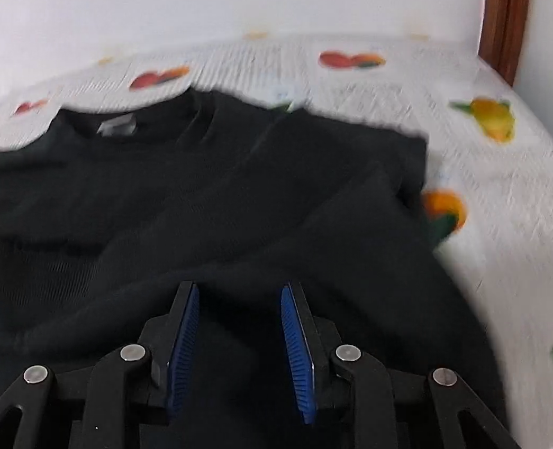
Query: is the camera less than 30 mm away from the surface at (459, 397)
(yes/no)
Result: no
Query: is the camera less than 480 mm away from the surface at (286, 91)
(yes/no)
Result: yes
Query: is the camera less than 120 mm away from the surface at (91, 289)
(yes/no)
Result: no
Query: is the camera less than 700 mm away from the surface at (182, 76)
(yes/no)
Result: yes
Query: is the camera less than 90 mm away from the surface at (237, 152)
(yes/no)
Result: no
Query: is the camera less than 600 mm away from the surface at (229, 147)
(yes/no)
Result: yes
